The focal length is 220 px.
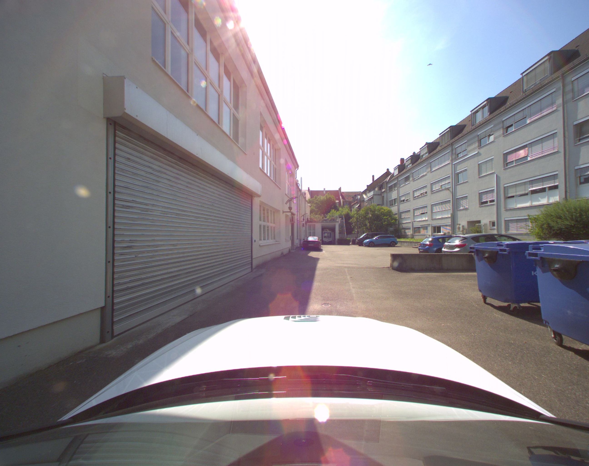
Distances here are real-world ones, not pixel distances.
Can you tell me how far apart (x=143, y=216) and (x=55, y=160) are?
4.63 feet

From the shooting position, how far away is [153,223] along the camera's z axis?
13.3ft

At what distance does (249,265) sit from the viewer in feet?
30.1

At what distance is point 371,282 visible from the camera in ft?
22.5

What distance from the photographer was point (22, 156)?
91.1 inches

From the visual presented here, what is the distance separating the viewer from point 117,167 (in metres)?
3.33

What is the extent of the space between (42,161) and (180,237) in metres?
2.61

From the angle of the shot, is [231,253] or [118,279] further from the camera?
[231,253]

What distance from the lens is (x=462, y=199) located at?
25.9m

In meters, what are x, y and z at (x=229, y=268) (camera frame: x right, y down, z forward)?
(-2.27, 1.20, 7.28)

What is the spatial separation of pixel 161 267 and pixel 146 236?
27.4 inches

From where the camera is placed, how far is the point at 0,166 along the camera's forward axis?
215 centimetres

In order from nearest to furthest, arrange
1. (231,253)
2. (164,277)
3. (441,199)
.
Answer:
1. (164,277)
2. (231,253)
3. (441,199)

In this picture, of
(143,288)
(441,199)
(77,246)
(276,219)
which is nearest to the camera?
(77,246)

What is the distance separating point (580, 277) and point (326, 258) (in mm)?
11296

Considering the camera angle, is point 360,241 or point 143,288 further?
point 360,241

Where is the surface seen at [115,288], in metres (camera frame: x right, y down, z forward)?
(-2.78, 0.85, 3.34)

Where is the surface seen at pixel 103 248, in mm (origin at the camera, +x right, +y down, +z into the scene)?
(-2773, 237, 3124)

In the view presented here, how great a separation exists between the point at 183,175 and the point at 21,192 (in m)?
2.80

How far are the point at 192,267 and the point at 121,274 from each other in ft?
5.96

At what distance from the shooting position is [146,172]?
12.9ft

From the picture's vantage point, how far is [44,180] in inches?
97.5

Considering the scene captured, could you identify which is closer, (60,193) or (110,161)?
(60,193)
